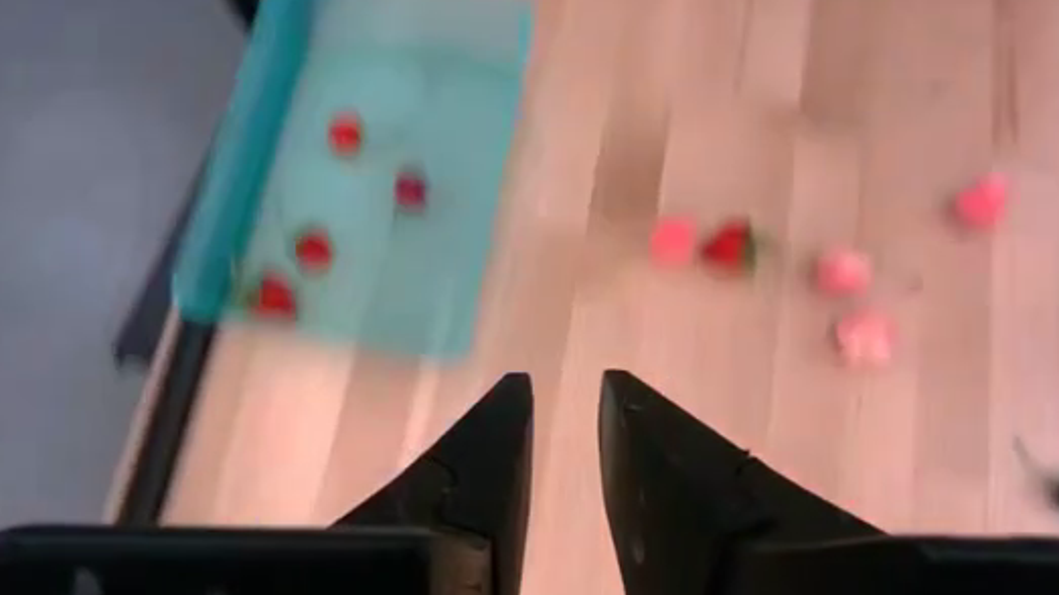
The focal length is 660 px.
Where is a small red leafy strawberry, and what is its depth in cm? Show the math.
Pixel: (729, 249)
Endpoints: (703, 244), (756, 244)
Apparent size = 756 - 703 = 53 px
Actual size ≈ 3.6 cm
Distance from the camera = focal length * actual size / apparent size = 660 * 3.6 / 53 = 44.8 cm
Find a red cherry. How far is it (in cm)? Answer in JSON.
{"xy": [347, 126], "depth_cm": 48.3}
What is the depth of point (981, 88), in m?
0.487
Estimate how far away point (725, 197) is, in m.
0.471
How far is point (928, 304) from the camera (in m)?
0.447
